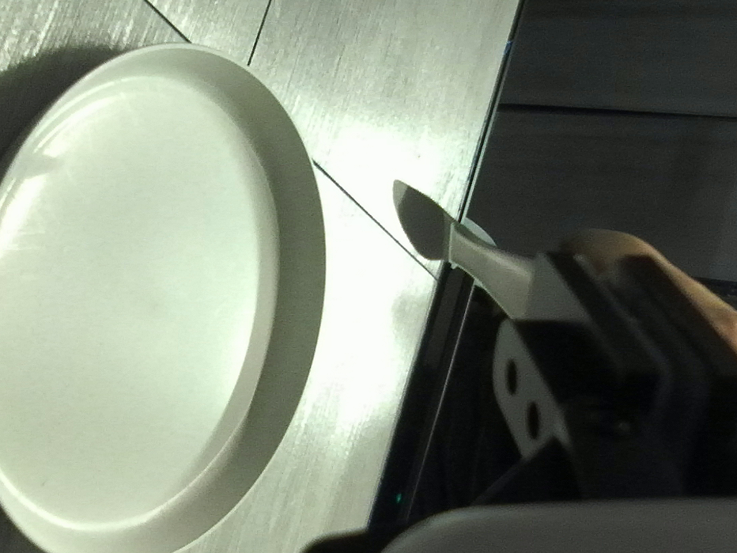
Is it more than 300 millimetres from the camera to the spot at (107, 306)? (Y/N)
Y
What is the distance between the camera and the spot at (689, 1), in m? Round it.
Around 1.70 metres.
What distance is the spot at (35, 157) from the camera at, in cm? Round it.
Roughly 35 centimetres from the viewpoint.
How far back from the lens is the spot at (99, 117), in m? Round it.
Estimated at 0.38 metres.
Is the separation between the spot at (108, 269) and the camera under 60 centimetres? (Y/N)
Y
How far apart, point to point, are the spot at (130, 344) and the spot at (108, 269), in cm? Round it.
My estimate is 4 centimetres.
